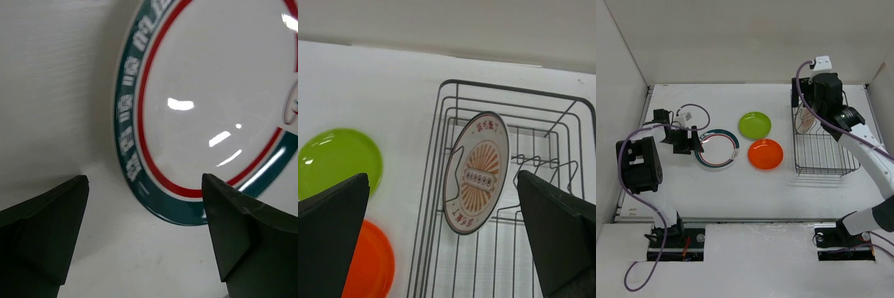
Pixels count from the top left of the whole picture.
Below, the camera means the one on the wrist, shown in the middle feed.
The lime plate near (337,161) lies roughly 14 inches from the fingertips.
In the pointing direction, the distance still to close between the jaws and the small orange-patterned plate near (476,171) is 5 inches.
